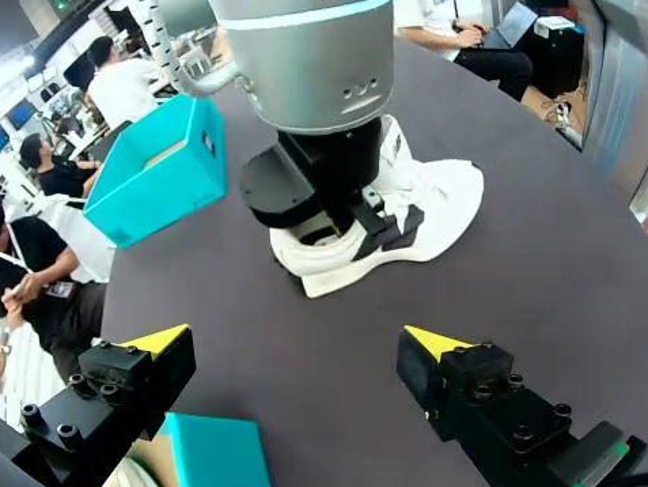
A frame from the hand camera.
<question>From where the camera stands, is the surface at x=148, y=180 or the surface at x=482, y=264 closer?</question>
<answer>the surface at x=482, y=264</answer>
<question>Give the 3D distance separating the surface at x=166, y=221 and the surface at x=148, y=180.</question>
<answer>11.2 cm</answer>
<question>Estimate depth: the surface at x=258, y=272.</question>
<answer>41.5 cm</answer>
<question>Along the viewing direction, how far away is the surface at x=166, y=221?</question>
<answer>53.3 cm</answer>
